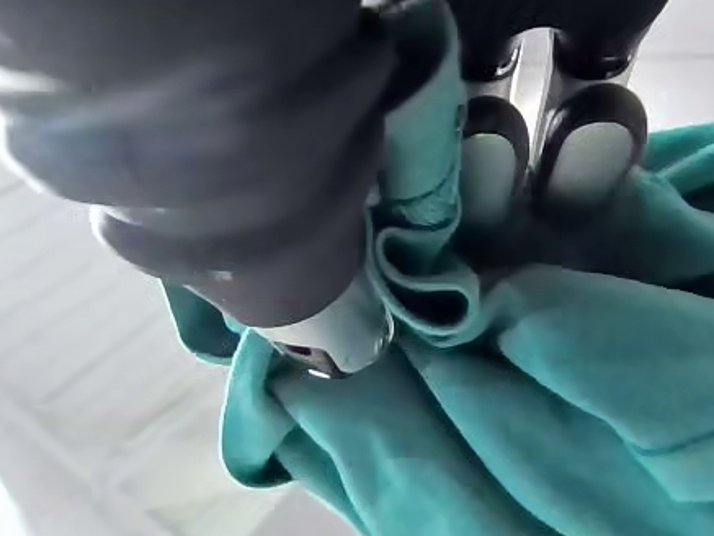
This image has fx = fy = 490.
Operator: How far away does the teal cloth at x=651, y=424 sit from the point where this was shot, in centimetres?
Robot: 6.8 cm
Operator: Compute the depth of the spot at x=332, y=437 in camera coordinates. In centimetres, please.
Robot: 9.6 cm
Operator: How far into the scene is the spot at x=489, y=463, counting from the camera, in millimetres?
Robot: 84 mm
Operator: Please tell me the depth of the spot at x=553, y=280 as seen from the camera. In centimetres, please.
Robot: 8.1 cm
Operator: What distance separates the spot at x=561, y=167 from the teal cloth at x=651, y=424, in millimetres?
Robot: 46 mm
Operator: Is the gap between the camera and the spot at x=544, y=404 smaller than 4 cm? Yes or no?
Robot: no
